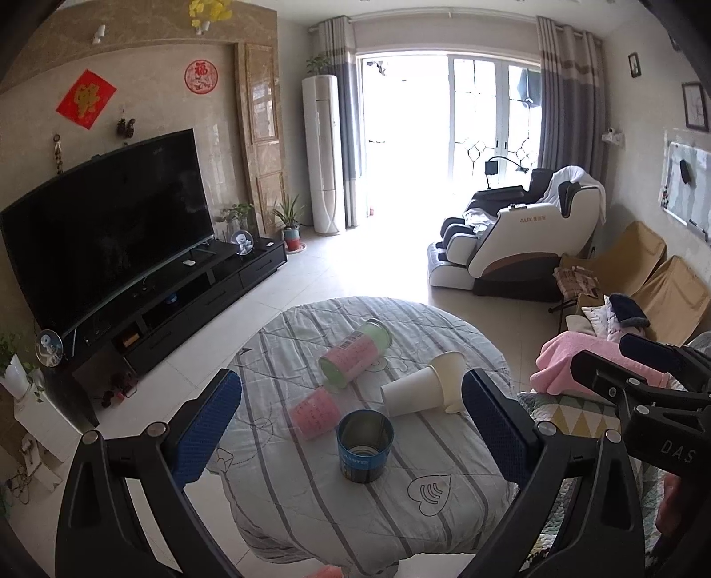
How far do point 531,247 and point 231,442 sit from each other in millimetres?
1864

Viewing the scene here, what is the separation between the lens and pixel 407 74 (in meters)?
2.394

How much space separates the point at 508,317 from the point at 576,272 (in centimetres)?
58.9

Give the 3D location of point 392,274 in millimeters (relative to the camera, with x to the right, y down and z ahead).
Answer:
(338, -139, 2151)

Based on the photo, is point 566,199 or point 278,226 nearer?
point 566,199

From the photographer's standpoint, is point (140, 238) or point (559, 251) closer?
point (140, 238)

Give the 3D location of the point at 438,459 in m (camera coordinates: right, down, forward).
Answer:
(0.129, 0.241, 0.329)

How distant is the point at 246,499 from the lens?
282 millimetres

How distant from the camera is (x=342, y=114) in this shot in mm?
2375

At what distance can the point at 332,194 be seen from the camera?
269.4 cm

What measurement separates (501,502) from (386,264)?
6.890 ft

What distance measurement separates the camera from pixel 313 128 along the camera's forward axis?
2303 mm

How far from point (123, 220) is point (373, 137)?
113.23 inches

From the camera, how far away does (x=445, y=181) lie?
2.594 metres

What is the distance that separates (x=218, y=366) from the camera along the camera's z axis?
4.561 feet

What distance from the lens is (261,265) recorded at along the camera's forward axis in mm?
2058

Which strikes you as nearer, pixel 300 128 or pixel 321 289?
pixel 321 289

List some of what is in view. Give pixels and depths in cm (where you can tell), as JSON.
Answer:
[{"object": "pink cup", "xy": [313, 411], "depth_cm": 36.1}, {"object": "blue tin", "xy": [365, 451]}, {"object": "massage chair", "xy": [520, 240], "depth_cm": 148.5}, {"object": "pink label", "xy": [356, 358], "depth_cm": 44.5}, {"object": "striped grey cloth", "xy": [311, 498], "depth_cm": 29.0}]
